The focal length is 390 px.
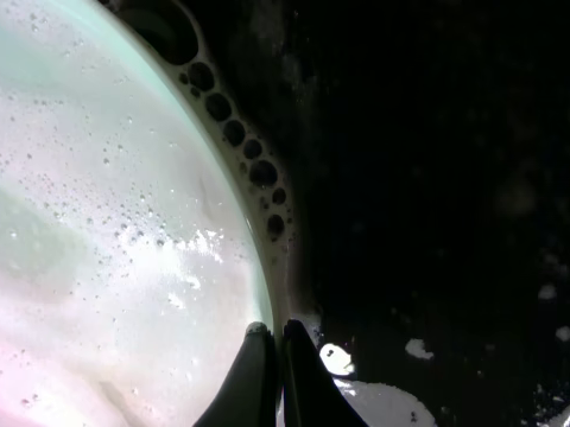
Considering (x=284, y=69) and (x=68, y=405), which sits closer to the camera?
(x=284, y=69)

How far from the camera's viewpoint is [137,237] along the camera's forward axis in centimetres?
10.8

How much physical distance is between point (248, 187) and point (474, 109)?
57 mm

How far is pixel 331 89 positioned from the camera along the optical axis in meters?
0.092

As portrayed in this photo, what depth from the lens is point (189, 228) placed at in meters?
0.105

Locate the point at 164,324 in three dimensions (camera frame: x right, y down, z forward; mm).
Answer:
(-36, 33, 114)

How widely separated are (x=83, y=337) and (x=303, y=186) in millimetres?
87

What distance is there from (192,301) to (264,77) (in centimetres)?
6.4

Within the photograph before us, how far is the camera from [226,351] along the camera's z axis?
11.3 cm

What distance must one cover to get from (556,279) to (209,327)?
9.2 centimetres

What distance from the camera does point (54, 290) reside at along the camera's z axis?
11.9 cm

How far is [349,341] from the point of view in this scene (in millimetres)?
111

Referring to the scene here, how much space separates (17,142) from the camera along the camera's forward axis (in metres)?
0.105

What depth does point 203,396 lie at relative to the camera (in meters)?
0.119

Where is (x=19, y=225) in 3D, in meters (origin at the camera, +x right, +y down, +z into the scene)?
(-0.082, 0.004, 0.114)

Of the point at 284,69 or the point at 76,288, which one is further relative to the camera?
the point at 76,288

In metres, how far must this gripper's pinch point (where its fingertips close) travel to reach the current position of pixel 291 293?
0.018

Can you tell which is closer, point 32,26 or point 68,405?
point 32,26

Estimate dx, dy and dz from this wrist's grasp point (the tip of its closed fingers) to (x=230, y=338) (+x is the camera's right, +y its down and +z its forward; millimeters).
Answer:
(-11, 2, 17)

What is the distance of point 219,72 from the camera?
0.096 metres

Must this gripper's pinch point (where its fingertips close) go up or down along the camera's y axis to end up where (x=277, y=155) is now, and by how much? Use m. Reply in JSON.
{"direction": "up", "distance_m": 0.049}

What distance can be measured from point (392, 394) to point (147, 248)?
84mm

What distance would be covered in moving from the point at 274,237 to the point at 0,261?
90 millimetres

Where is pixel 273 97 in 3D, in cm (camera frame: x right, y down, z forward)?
(-0.3, -2.8, 9.4)

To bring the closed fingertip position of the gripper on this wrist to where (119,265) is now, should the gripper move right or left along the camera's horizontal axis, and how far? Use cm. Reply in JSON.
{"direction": "left", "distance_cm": 4.5}
